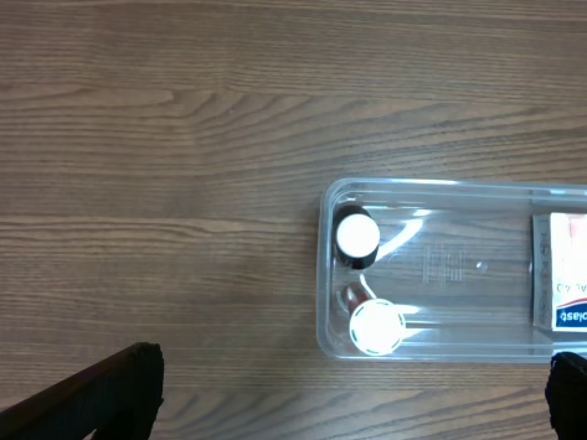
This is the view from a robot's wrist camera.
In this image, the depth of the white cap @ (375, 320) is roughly 242 millimeters.
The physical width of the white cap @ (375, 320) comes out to 33 millimeters.
